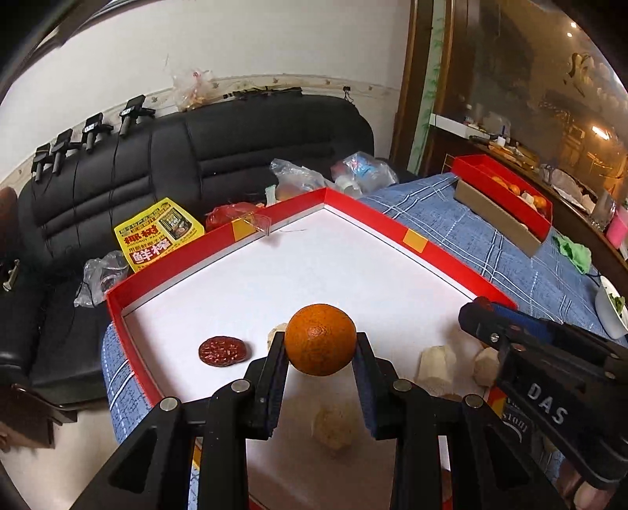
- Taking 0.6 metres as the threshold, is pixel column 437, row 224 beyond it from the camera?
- No
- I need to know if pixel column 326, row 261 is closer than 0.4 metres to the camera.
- Yes
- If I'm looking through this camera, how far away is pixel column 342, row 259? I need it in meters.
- Approximately 0.230 metres
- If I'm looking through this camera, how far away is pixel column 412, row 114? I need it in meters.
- Approximately 1.055 metres
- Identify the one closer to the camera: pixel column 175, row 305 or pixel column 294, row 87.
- Pixel column 175, row 305
